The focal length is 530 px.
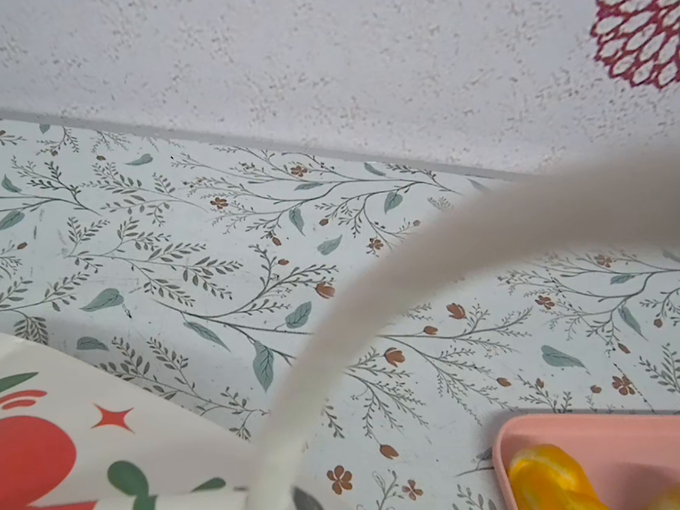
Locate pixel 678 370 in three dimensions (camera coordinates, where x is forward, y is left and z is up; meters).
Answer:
(0.456, -0.254, -0.088)

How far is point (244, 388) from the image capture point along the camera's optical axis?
0.350m

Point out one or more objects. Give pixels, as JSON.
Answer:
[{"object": "cord handle", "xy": [299, 384]}]

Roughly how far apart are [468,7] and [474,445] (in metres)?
0.365

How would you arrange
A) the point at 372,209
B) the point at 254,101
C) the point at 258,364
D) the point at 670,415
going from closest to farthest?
the point at 258,364 → the point at 670,415 → the point at 372,209 → the point at 254,101

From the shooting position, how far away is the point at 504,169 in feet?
2.096

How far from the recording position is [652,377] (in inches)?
17.52

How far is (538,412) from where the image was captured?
396 mm

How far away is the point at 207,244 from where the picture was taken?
436mm

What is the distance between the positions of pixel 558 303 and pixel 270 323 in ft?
0.807

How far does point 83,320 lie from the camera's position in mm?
357

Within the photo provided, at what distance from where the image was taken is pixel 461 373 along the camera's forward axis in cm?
40.3

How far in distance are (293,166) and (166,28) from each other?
169 millimetres

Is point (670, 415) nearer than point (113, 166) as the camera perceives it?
Yes

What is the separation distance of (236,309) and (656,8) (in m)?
0.448

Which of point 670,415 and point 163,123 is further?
point 163,123

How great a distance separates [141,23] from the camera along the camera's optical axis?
50.0 centimetres

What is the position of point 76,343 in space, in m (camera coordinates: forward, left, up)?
(0.341, 0.186, -0.058)
